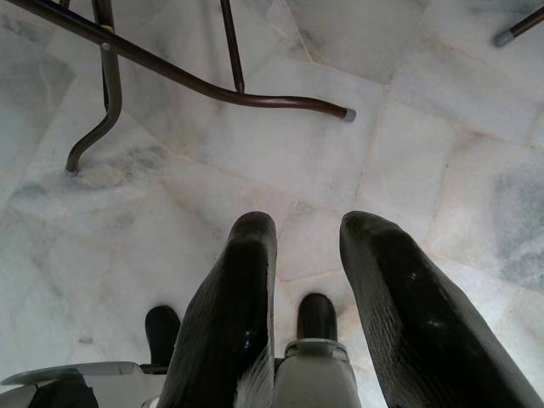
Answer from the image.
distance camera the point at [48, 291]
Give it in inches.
28.8
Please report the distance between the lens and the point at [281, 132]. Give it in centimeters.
72.0
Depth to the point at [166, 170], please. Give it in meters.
0.743
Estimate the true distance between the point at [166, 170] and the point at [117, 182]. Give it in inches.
4.5
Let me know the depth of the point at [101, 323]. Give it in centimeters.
69.8
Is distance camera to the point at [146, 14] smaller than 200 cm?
Yes.
